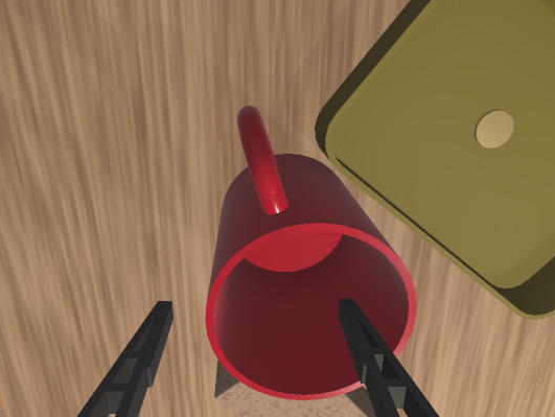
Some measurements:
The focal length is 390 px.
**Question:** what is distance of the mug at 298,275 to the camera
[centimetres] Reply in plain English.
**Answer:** The camera sees the mug at 298,275 at a depth of 24.6 centimetres.

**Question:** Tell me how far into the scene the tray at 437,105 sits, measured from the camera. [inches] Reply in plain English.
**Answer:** Measured from the camera, the tray at 437,105 is 8.7 inches away.

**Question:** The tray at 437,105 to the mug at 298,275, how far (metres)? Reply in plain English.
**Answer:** Taking depth into account, the tray at 437,105 and the mug at 298,275 are 0.127 metres apart.

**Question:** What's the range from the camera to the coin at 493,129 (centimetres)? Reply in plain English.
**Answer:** From the lens, the coin at 493,129 is about 22.7 centimetres away.

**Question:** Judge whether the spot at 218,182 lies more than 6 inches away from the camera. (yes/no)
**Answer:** yes

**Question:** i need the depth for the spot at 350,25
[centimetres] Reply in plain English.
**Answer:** From the lens, the spot at 350,25 is about 20.6 centimetres away.

